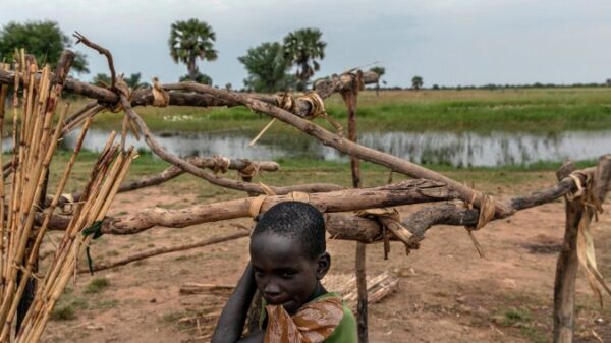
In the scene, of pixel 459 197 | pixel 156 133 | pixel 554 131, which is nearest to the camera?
pixel 459 197

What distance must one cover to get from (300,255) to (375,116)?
77.7 ft

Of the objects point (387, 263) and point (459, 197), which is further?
point (387, 263)

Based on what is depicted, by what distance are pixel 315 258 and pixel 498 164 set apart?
13061mm

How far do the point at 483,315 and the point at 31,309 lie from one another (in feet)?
11.8

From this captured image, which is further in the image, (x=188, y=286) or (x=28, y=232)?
(x=188, y=286)

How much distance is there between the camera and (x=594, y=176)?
9.55ft

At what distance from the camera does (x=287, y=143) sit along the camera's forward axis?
18906 mm

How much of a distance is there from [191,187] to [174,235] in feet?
9.41

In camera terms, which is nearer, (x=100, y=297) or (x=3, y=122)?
(x=3, y=122)

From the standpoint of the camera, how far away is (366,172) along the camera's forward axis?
1130cm

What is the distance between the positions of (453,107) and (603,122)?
891cm

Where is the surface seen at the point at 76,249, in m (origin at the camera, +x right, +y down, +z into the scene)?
(-0.73, 0.25, 1.79)

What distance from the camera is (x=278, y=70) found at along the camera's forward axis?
41.7 meters

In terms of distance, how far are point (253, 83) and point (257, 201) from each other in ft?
135

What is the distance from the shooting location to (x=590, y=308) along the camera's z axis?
177 inches

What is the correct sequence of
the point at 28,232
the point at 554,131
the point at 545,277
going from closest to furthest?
the point at 28,232
the point at 545,277
the point at 554,131

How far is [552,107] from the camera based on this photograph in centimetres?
2606

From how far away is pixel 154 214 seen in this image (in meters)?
1.98

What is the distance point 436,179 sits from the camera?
228cm

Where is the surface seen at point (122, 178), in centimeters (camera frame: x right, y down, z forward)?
(-62, 2, 190)

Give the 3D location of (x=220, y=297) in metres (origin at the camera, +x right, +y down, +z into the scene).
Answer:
(-0.70, 1.04, 4.62)

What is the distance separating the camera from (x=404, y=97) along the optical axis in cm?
4338
